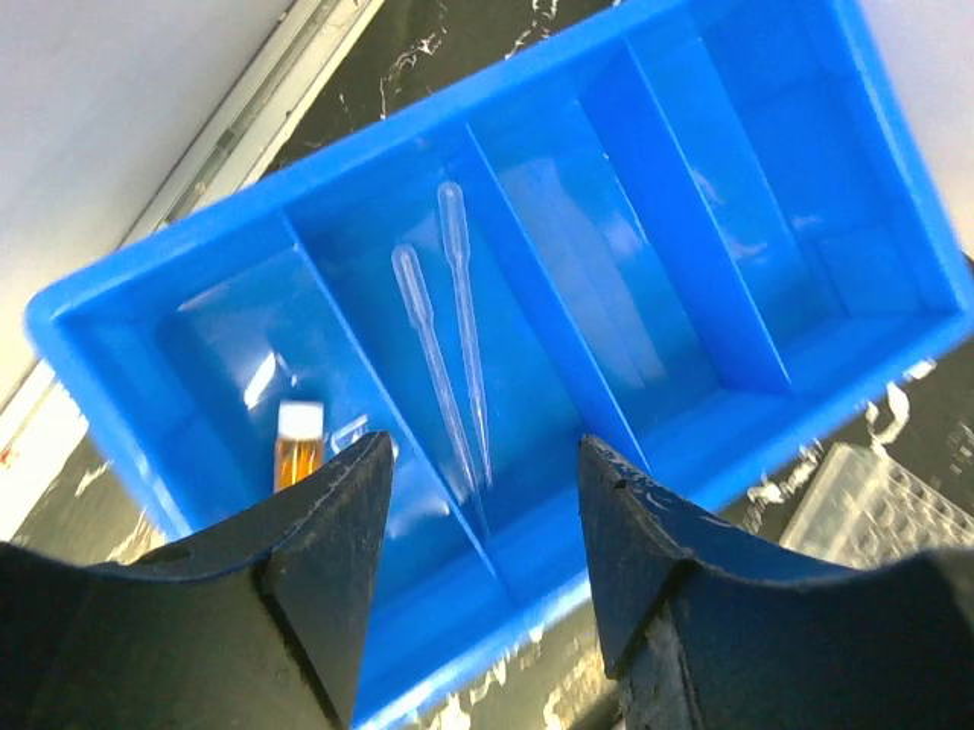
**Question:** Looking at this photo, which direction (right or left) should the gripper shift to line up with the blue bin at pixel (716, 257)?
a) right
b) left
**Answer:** a

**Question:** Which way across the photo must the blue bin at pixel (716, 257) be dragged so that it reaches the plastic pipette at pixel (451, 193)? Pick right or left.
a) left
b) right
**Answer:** a

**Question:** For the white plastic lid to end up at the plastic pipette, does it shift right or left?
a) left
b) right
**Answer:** b

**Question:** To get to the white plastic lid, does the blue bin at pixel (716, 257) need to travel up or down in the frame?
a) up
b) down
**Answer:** b

